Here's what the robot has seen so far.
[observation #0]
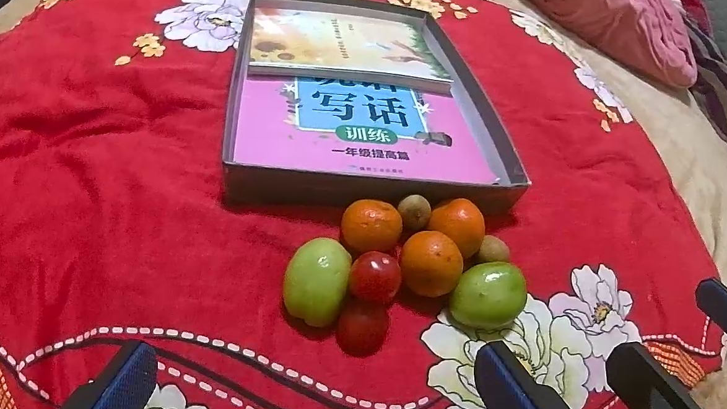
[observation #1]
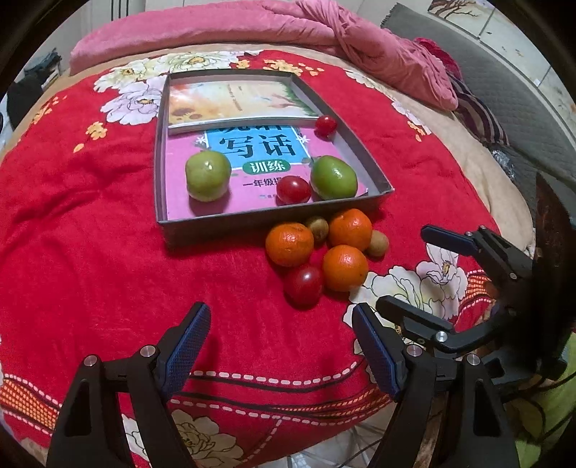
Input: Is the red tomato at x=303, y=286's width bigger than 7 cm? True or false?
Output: false
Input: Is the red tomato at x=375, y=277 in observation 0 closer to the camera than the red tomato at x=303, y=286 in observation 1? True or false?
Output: false
